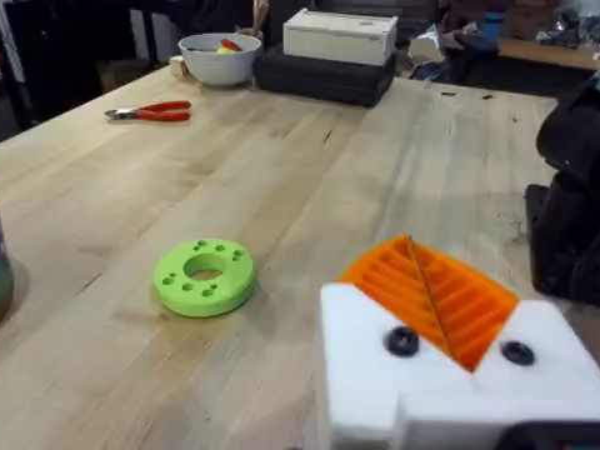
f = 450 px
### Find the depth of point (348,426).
Roughly 89 mm.

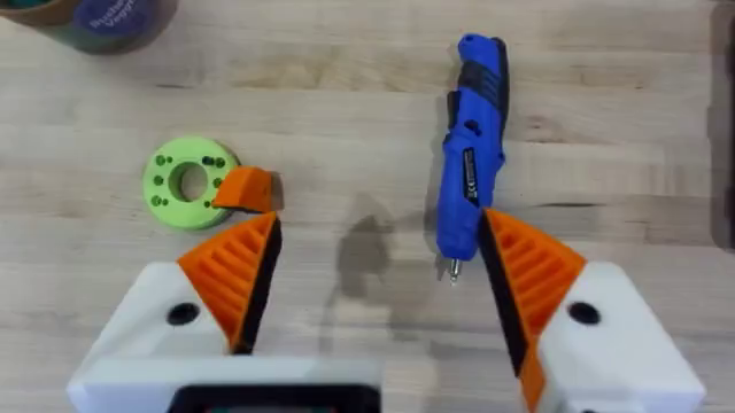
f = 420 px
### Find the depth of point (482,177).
Roughly 357 mm.

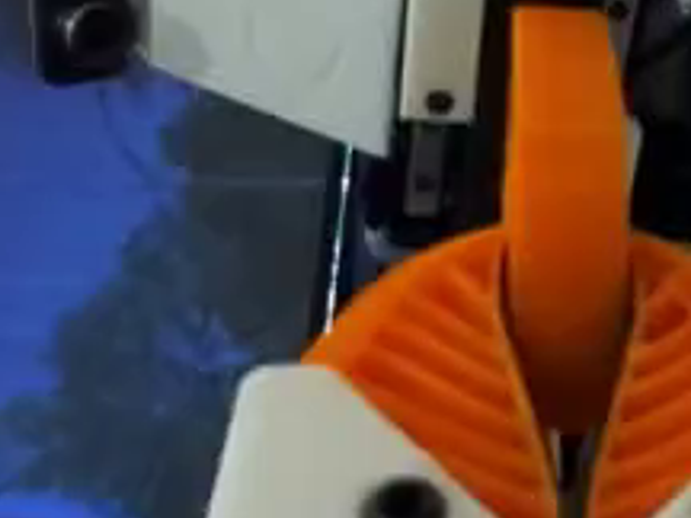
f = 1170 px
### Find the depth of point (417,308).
Roughly 176 mm.

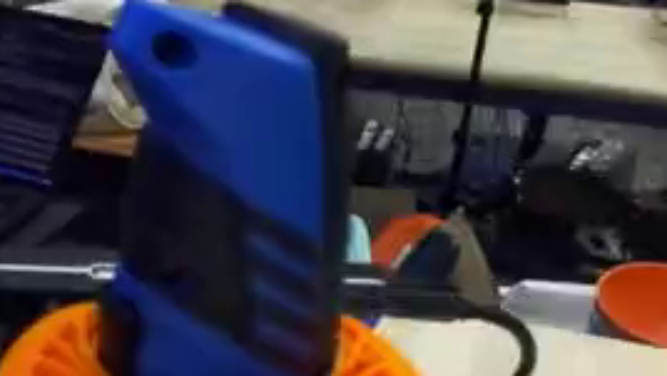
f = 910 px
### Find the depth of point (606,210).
Roughly 2524 mm.

